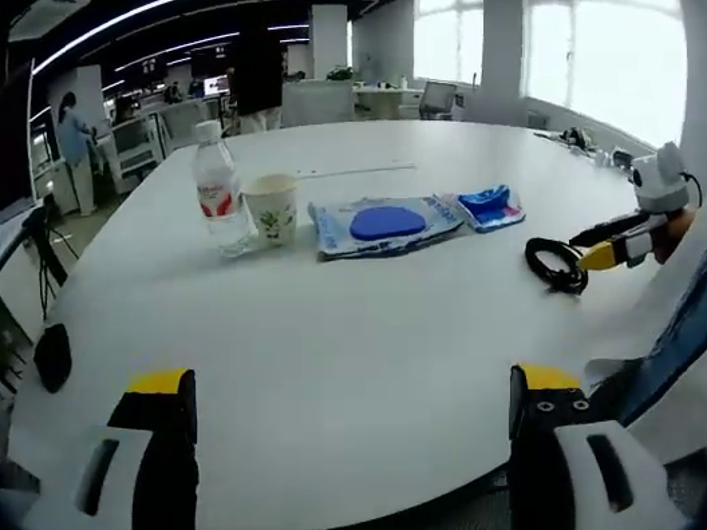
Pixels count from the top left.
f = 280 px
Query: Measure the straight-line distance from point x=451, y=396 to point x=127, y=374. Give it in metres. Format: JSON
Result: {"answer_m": 0.309}
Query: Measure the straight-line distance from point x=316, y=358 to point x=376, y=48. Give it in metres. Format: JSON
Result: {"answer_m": 6.470}
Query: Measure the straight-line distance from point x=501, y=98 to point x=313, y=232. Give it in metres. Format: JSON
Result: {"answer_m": 3.110}
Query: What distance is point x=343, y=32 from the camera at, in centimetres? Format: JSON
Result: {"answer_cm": 440.8}
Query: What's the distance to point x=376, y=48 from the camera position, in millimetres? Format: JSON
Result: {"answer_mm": 4707}
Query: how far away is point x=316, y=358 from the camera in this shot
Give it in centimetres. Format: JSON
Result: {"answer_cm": 24.0}
